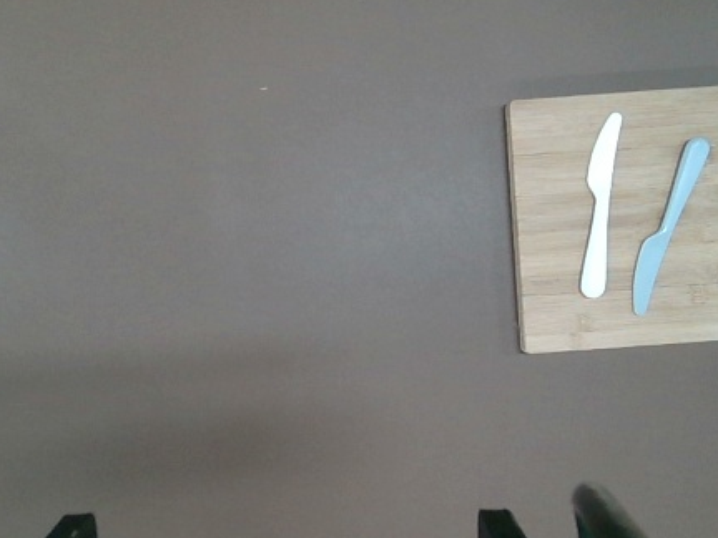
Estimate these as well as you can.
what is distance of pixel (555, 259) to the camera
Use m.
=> 0.613
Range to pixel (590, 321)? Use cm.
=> 61.5
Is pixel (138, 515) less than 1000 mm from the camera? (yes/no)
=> Yes
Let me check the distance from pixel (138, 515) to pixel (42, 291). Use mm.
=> 238
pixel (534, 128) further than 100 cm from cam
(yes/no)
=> No
